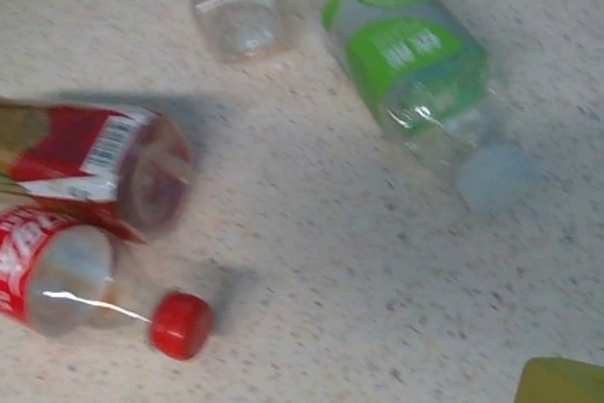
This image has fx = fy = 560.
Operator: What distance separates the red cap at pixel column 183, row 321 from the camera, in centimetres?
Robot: 25 centimetres.
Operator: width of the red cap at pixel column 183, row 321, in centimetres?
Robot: 3 centimetres.
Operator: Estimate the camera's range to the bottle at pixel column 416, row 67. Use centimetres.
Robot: 26 centimetres.
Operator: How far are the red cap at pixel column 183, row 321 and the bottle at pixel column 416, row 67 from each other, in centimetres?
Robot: 16 centimetres.
